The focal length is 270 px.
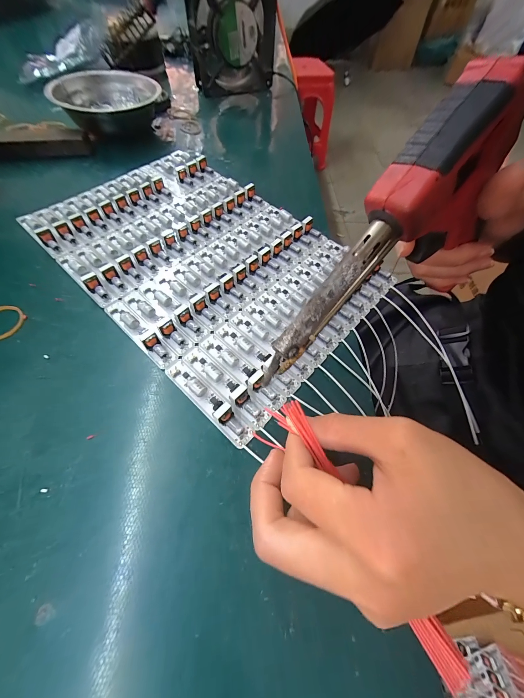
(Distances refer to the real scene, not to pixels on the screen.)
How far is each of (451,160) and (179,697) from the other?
26.5 centimetres

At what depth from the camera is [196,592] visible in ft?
0.433

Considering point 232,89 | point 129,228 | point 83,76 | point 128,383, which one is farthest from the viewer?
point 232,89

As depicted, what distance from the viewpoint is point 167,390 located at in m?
0.179

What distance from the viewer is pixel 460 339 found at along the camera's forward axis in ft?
0.983

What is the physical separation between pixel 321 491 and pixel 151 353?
0.143 m

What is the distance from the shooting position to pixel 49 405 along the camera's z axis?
6.82 inches

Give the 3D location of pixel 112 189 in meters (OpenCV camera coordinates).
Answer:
(-0.162, -0.173, 0.289)

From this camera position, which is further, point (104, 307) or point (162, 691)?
point (104, 307)

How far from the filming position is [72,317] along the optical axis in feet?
0.684

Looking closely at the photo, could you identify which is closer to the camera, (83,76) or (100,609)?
(100,609)

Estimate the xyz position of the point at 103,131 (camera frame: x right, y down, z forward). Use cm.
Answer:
(-19.6, -27.0, 33.0)

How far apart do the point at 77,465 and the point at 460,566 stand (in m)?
0.188

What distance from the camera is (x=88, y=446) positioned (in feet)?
0.530

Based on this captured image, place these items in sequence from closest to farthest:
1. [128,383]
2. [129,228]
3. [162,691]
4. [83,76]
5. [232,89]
1. [162,691]
2. [128,383]
3. [129,228]
4. [83,76]
5. [232,89]

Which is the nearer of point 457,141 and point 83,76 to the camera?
point 457,141

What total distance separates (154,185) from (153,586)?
33.1 centimetres

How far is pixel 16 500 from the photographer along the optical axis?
5.78 inches

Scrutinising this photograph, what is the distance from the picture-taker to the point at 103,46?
41.1 cm

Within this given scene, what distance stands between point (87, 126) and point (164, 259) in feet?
0.814

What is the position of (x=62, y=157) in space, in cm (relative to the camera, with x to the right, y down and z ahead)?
(-23.8, -22.8, 31.9)

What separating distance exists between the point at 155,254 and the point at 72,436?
0.158 meters

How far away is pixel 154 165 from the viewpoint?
31.5 centimetres
